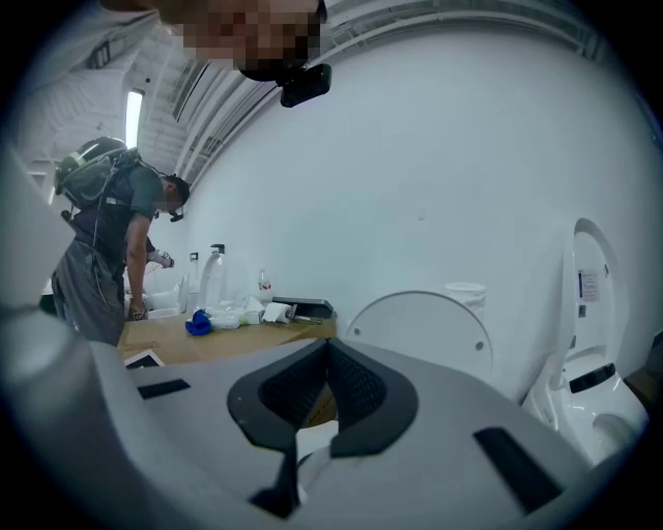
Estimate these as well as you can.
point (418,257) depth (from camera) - 54.5 cm
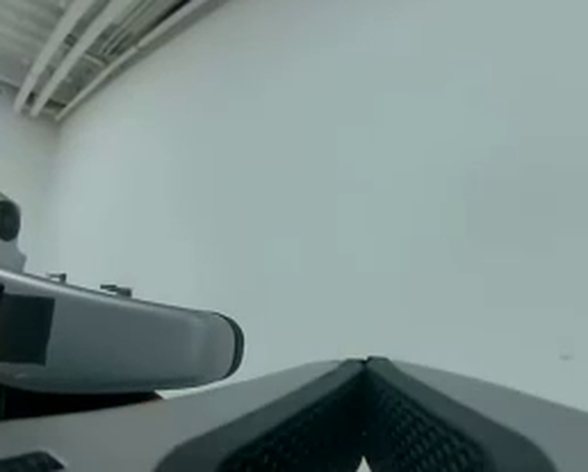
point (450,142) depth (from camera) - 71.7 cm
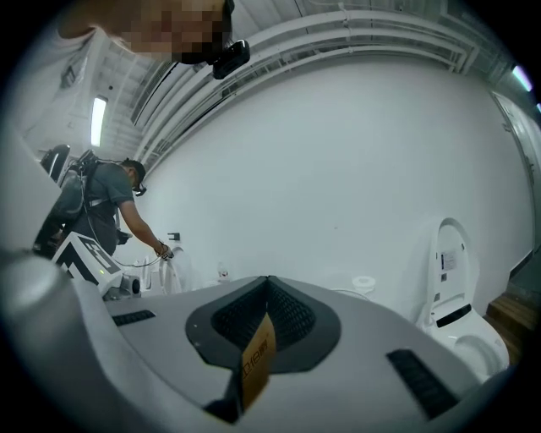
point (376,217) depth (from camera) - 59.4 cm
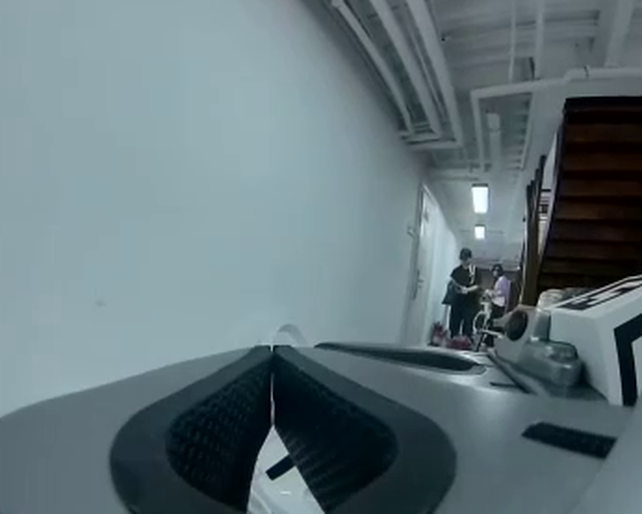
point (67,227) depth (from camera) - 46.7 cm
